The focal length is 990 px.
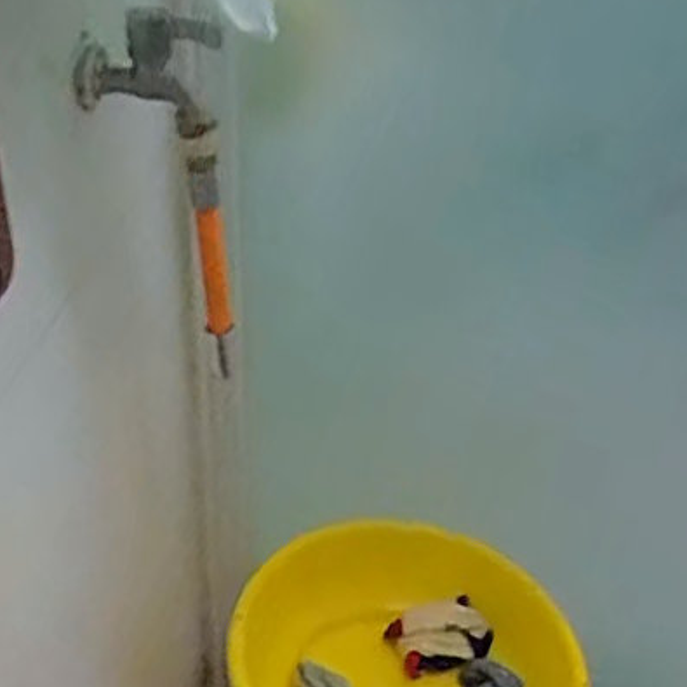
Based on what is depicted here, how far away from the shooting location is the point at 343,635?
109.5 cm

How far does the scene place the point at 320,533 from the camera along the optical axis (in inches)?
42.44

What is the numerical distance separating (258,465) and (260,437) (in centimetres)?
5.0

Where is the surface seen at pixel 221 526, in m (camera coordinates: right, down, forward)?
(-0.146, 0.219, 1.185)

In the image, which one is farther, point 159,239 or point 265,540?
point 265,540

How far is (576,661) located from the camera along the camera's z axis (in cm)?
104.4

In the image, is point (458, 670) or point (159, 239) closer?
point (159, 239)

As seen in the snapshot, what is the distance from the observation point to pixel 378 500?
1081 mm

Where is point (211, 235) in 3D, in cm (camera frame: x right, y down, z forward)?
(-9.8, -8.0, 74.2)

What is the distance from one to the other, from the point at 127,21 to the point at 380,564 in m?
0.655

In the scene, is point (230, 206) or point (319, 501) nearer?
point (230, 206)

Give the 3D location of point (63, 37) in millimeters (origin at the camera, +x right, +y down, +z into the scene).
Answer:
(-193, -211, 697)

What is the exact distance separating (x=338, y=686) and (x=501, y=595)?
210mm

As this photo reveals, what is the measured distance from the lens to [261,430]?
1078 millimetres

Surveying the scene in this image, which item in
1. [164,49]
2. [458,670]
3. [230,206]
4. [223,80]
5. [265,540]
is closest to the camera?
[164,49]

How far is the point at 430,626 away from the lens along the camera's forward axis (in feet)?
3.574

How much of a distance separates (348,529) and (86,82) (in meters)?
0.587

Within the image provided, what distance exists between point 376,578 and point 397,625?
0.057 metres

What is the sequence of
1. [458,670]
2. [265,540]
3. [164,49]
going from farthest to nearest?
[265,540]
[458,670]
[164,49]

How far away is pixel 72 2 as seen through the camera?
67.3 centimetres

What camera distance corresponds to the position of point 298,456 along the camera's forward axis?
3.548 ft

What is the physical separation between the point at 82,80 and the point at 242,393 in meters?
0.448

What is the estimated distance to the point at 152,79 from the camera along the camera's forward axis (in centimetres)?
67.7
